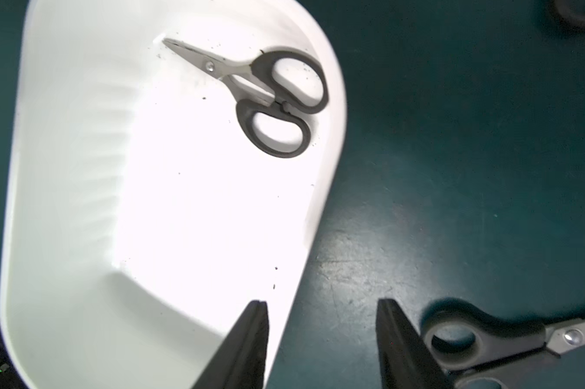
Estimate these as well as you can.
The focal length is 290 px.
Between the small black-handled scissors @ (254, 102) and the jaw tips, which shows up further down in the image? In the image, the jaw tips appear further down.
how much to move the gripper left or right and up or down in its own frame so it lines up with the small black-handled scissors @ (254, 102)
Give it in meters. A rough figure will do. Move 0.04 meters left and 0.04 meters up.
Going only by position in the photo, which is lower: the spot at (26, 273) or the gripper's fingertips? The gripper's fingertips are lower in the photo.
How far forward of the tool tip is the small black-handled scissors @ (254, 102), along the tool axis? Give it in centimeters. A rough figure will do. Roughly 12 centimeters.
